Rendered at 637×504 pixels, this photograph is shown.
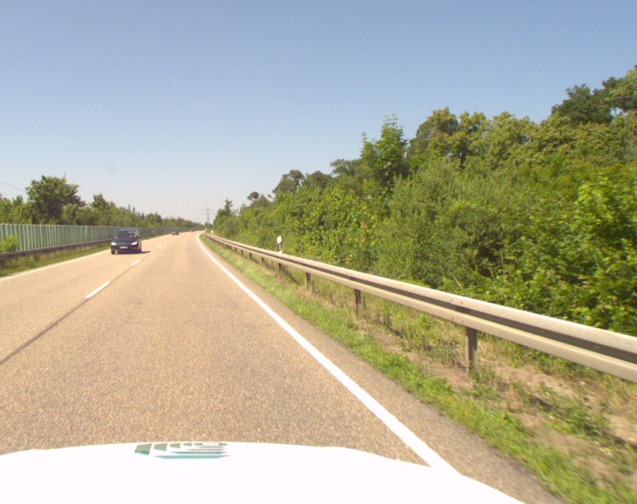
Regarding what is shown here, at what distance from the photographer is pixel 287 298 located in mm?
12234

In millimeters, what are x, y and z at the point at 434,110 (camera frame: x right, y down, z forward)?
(12775, -16621, 72671)

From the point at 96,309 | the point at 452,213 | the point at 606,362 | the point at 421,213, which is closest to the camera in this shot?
the point at 606,362

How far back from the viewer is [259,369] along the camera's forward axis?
247 inches

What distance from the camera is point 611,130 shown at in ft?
168

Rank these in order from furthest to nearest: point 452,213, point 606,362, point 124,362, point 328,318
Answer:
point 452,213 → point 328,318 → point 124,362 → point 606,362

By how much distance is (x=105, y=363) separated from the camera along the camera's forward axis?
20.2 feet

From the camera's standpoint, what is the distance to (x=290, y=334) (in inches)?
328

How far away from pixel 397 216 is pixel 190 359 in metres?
10.5

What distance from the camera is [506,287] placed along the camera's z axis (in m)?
12.6

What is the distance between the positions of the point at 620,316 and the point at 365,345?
146 inches

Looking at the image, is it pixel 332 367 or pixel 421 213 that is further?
pixel 421 213

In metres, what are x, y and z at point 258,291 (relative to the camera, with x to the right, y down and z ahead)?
(-1.52, 0.95, 13.77)

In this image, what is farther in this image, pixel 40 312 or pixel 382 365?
pixel 40 312

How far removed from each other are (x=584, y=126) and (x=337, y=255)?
38.2m

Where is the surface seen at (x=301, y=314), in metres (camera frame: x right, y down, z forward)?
(-0.38, 1.07, 10.26)

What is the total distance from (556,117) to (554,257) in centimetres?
4493

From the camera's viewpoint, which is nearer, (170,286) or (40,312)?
(40,312)

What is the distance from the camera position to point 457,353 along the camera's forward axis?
898 centimetres

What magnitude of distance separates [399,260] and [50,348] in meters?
10.2

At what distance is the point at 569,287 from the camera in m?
10.4

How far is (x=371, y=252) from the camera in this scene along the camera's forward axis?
1835 centimetres

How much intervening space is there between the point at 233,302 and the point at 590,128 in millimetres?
46914
